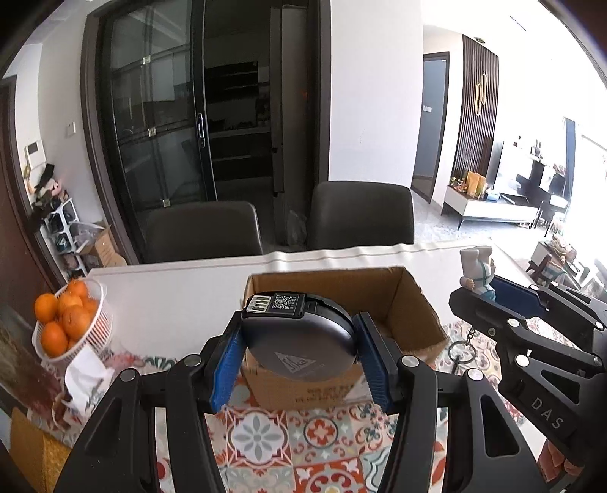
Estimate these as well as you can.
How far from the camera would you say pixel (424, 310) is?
0.277 m.
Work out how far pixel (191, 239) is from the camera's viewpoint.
0.624 m.
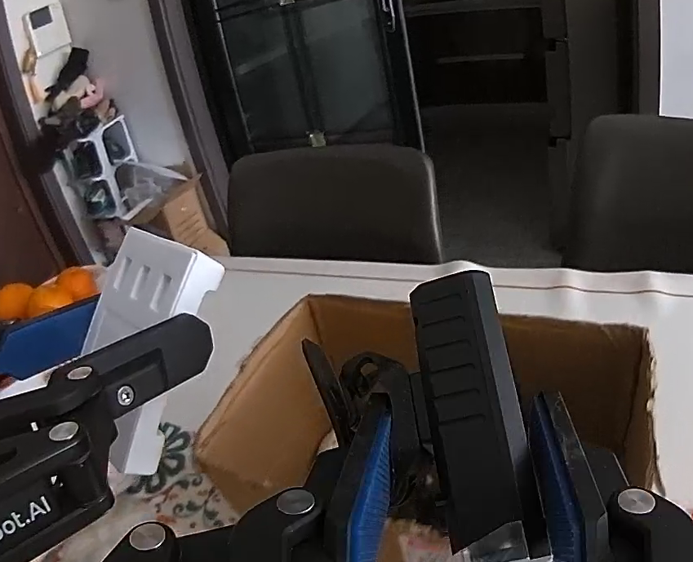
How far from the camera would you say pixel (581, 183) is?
0.672 m.
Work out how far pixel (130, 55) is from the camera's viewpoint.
1.671 m.
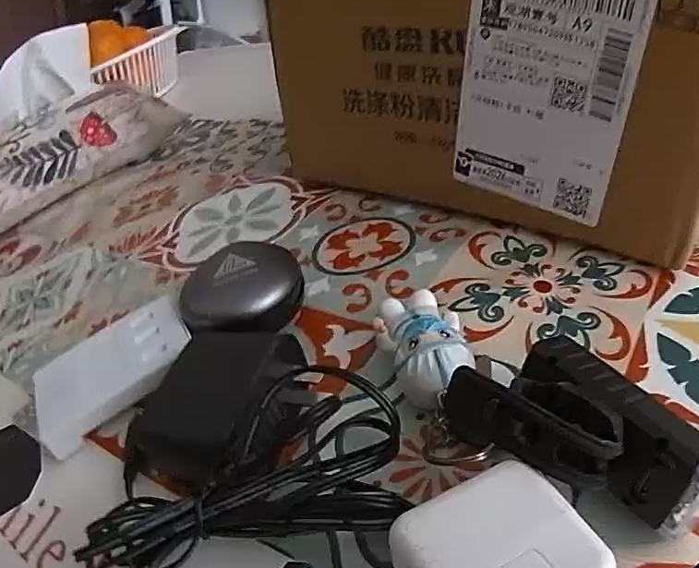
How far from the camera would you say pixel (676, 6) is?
0.169 m.
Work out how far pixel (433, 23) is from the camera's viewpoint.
0.239 m.
